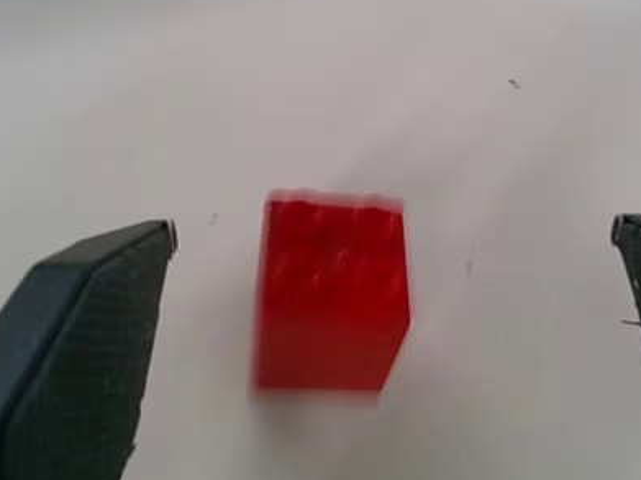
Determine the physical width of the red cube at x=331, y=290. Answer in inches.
Best guess: 1.2 inches.
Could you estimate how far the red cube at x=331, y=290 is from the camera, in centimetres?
Estimated at 13.2 centimetres.
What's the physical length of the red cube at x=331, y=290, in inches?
My estimate is 1.8 inches.
